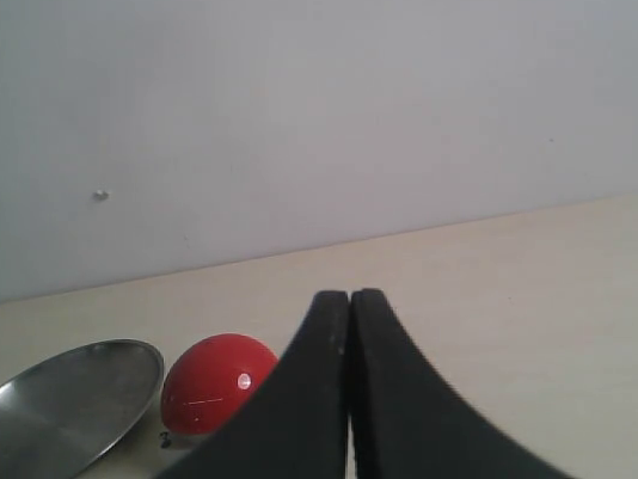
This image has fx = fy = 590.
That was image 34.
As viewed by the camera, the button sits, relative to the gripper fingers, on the left.
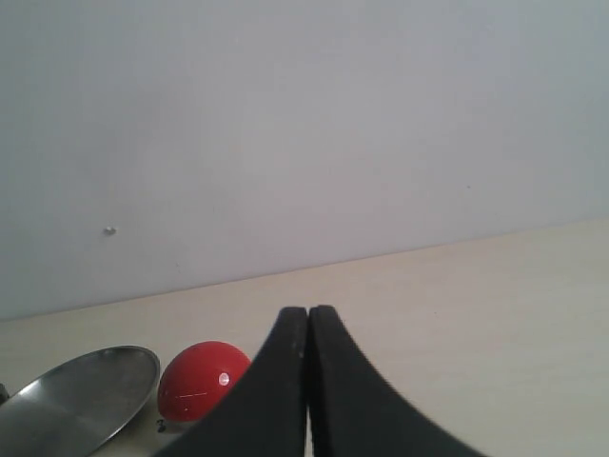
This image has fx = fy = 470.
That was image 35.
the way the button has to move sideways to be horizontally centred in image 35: right.
